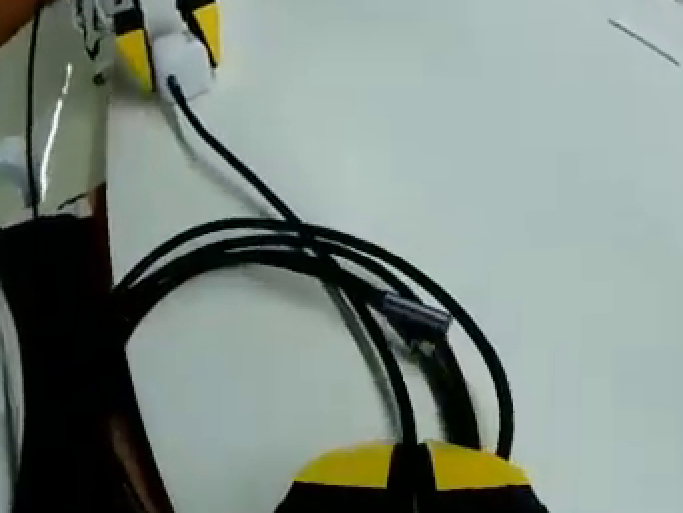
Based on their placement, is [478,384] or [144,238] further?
[144,238]

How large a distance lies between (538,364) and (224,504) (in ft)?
0.399

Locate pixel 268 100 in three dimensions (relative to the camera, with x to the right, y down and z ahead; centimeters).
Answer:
(-4.9, -9.8, 25.3)

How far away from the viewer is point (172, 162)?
0.715 ft

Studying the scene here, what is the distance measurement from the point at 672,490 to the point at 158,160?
11.43 inches

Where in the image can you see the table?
(668, 214)

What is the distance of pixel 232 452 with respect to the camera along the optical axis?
12.6cm

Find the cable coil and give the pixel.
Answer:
[328,254]

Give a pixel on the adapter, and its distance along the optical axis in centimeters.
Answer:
(184, 78), 24.8 centimeters

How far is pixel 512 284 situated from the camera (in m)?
0.164

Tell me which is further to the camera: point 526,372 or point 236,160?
point 236,160

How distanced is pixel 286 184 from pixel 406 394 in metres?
0.117

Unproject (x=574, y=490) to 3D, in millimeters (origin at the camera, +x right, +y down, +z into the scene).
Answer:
(75, 80, 111)

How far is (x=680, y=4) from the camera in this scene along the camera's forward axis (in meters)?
0.670

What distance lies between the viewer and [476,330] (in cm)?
13.8

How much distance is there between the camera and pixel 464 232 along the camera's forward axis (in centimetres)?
18.2

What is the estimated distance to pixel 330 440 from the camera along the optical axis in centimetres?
12.9

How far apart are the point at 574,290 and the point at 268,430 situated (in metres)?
0.135

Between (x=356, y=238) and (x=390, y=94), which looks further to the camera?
(x=390, y=94)

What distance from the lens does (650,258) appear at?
17.0 cm
